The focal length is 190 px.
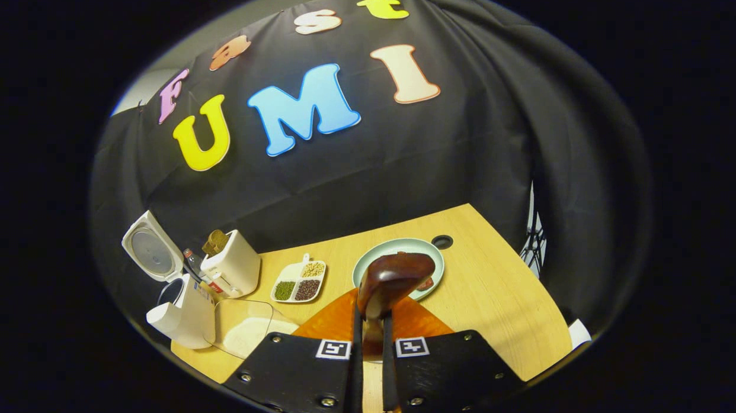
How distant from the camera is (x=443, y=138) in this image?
544 mm

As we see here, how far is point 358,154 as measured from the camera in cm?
59.7

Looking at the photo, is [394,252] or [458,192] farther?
[458,192]

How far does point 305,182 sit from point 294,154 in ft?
0.390

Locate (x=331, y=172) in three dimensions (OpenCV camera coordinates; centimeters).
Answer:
(-12.1, -12.9, 61.7)

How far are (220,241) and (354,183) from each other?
0.494m

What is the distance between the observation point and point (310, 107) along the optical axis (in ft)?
1.724

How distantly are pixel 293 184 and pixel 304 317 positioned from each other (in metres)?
0.479

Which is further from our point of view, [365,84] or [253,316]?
[365,84]

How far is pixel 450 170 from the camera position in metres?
0.584

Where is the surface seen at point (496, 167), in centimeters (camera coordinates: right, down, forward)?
(42.6, -14.9, 51.8)

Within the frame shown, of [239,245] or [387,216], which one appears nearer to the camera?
[239,245]

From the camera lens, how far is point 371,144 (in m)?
0.582

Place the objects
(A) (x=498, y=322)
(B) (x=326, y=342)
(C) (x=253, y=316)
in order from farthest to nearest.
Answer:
(C) (x=253, y=316) > (A) (x=498, y=322) > (B) (x=326, y=342)

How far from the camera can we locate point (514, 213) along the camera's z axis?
0.542m

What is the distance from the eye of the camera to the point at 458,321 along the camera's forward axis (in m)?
0.232

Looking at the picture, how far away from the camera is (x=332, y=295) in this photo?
1.246 ft

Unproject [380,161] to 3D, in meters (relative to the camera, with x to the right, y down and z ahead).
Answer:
(0.039, -0.168, 0.605)

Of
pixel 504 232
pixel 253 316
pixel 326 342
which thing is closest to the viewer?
pixel 326 342

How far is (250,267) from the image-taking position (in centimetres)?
49.1

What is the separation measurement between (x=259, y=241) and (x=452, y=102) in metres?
0.937

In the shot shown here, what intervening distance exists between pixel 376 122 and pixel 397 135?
0.263 ft

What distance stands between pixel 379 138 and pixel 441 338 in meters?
0.601
